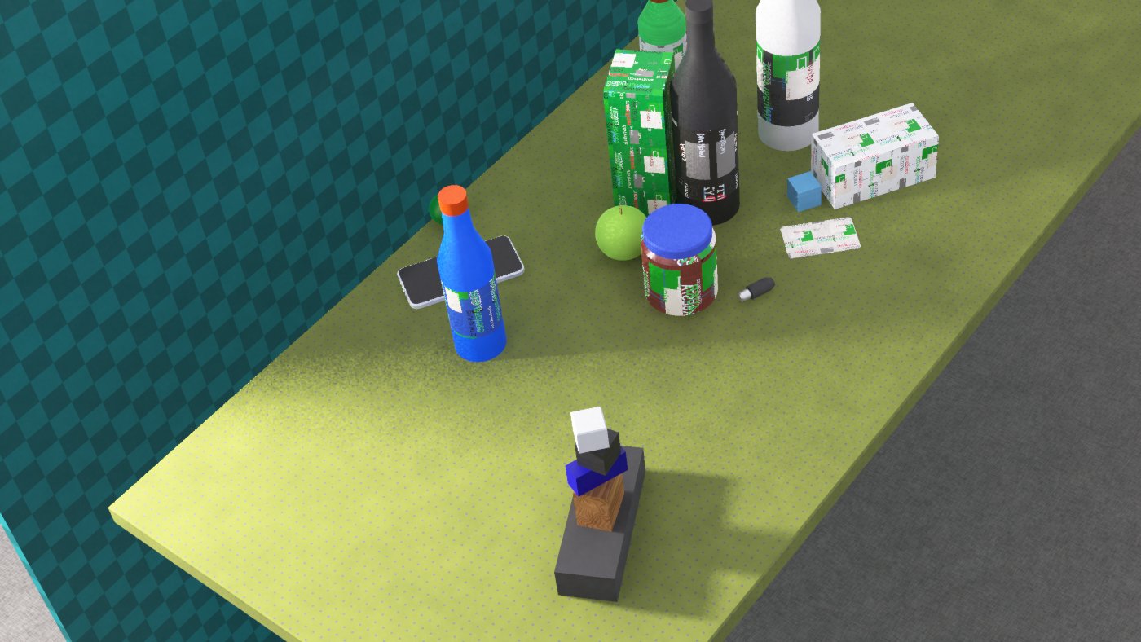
From where the picture was taken, the cube at pixel (590,429) is about 5.4 ft away.
The range from the camera to the spot at pixel (544,100) is 9.1 ft.
The estimated distance from the box at pixel (640,129) to the card at pixel (820,237) is 0.8 ft.
The distance from the camera to the bottle at pixel (469,282) comes out to 6.1 ft.
